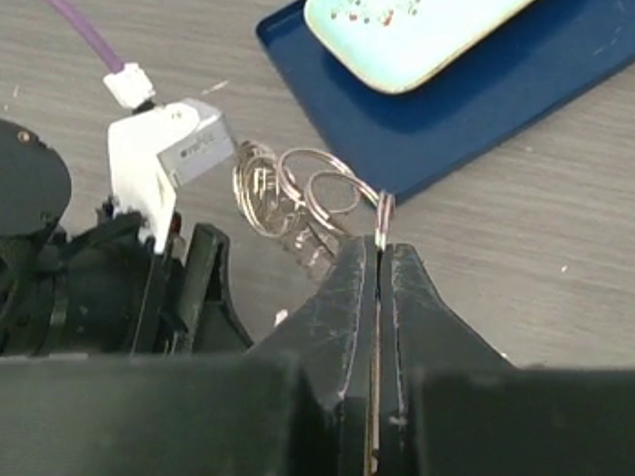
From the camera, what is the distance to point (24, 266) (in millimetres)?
283

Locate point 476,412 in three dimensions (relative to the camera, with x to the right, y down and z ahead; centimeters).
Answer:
(0.7, 0.8, 3.3)

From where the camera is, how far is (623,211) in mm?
440

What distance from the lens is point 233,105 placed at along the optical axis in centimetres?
56.1

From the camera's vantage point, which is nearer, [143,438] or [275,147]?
[143,438]

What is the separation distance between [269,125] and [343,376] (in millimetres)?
476

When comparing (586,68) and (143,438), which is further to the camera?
(586,68)

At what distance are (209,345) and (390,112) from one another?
0.224 metres

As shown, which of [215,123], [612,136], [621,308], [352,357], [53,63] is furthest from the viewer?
[53,63]

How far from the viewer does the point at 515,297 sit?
43.8 centimetres

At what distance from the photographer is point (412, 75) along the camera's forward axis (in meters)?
0.501

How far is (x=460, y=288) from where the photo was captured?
45.0cm

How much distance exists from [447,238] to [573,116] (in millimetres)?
126

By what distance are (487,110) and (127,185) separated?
25.9cm

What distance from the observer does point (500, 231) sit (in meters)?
0.458

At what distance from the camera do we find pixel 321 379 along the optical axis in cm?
8.0

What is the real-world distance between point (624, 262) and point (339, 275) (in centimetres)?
35.8

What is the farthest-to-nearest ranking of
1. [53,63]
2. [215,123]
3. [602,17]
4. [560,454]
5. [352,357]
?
[53,63], [602,17], [215,123], [352,357], [560,454]

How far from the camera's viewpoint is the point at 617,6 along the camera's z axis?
0.503m

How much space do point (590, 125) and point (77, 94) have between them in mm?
410

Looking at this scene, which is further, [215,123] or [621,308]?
[621,308]

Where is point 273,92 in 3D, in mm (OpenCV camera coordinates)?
(-33, -113, 556)

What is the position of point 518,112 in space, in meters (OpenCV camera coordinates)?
(0.142, -0.088, 0.488)
